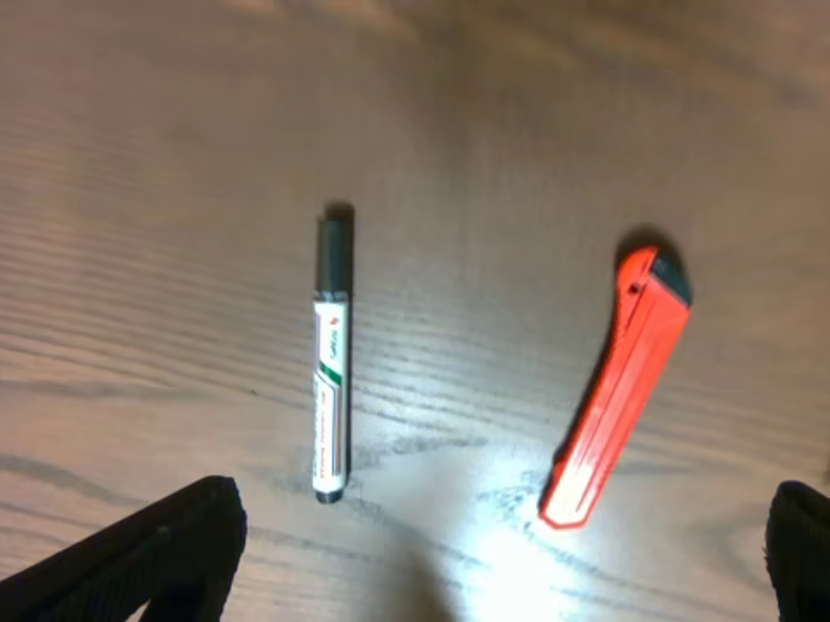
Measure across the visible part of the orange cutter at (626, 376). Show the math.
Real span ≈ 13.9 cm
Edges: (577, 525), (665, 258)
Apparent span = sqrt((665 - 577)^2 + (525 - 258)^2) = 281 px
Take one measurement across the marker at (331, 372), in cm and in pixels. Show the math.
Real span ≈ 14.2 cm
Edges: (329, 502), (334, 204)
Apparent span = sqrt((334 - 329)^2 + (502 - 204)^2) = 298 px
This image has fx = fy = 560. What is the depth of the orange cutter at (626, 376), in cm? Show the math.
Distance from the camera = focal length * real span / apparent span = 560 * 13.9 / 281 = 27.7 cm
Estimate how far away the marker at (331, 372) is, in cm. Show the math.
Distance from the camera = focal length * real span / apparent span = 560 * 14.2 / 298 = 26.7 cm
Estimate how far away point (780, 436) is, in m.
0.285
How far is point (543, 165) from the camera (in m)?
0.255
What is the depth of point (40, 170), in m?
0.251
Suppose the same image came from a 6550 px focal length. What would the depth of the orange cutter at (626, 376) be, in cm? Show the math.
Distance from the camera = focal length * real span / apparent span = 6550 * 13.9 / 281 = 324.0 cm
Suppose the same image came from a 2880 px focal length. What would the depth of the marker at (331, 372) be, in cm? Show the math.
Distance from the camera = focal length * real span / apparent span = 2880 * 14.2 / 298 = 137.2 cm
